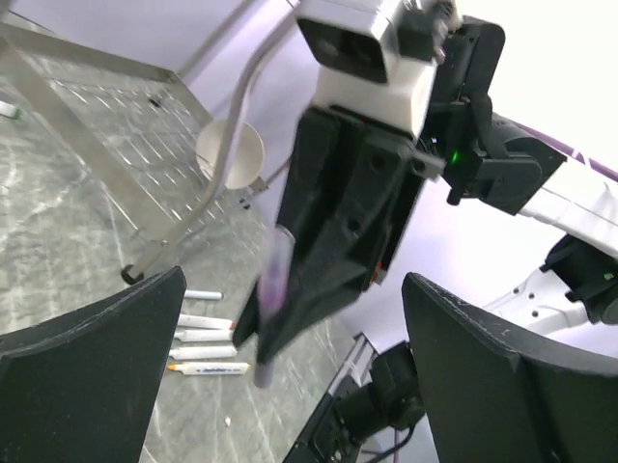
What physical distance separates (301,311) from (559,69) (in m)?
0.702

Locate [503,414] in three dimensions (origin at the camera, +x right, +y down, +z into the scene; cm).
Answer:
(3.8, 3.5, 7.3)

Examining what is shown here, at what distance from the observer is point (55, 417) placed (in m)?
0.075

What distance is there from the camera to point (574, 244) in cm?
41.0

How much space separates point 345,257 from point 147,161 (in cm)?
46.5

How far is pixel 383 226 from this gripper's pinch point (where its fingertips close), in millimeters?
72

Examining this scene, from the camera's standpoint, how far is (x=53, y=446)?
0.253ft

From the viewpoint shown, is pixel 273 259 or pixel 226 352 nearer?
pixel 273 259

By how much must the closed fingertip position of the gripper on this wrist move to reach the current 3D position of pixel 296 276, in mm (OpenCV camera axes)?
(1, 3, 40)

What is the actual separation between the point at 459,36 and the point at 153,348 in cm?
22.8

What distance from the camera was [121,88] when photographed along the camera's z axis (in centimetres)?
64.3

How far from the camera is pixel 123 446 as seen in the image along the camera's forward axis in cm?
10.2

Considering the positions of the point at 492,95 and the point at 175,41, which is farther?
the point at 175,41

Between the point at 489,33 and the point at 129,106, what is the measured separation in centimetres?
58.8

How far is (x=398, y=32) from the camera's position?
15.9cm

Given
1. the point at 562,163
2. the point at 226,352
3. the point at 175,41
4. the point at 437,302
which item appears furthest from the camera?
the point at 175,41

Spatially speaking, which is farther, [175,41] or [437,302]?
[175,41]

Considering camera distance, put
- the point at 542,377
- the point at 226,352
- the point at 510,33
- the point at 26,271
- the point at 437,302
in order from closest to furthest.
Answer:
the point at 542,377
the point at 437,302
the point at 26,271
the point at 226,352
the point at 510,33

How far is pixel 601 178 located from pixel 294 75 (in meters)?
0.645

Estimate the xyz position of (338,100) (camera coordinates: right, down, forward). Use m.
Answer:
(0.016, -0.071, 0.201)

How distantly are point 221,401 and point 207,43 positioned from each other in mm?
610

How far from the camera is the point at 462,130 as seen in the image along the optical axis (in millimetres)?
266

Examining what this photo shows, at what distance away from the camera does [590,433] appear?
5.6 centimetres

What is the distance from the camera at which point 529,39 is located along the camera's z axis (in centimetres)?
64.7

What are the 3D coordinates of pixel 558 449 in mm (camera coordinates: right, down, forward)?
(42, 36, 62)

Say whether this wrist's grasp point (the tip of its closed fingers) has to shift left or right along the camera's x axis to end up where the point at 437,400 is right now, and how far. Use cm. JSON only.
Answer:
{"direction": "right", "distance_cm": 4.4}

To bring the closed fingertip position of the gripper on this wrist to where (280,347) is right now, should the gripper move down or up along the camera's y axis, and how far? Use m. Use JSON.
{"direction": "down", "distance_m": 0.040}
